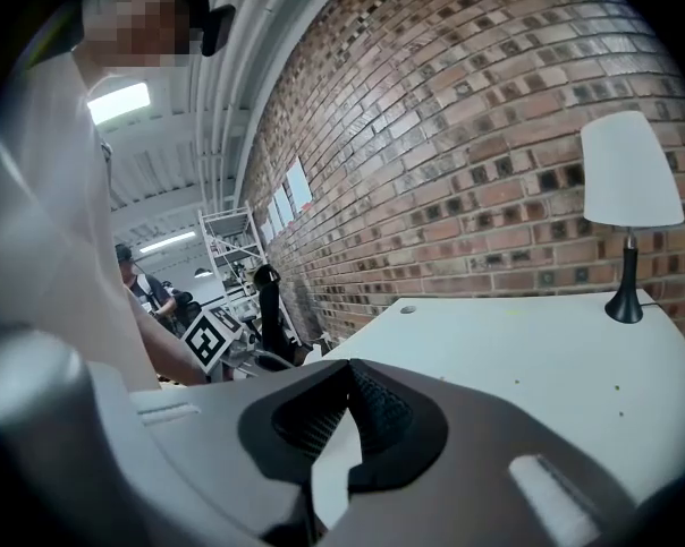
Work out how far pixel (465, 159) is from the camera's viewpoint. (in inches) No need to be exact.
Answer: 14
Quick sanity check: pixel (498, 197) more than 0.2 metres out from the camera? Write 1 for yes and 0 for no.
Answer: 1
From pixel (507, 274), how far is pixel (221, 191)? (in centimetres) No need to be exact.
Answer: 340
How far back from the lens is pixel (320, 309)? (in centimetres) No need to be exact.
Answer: 134
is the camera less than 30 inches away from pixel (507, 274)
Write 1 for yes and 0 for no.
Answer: 1
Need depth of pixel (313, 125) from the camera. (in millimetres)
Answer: 720
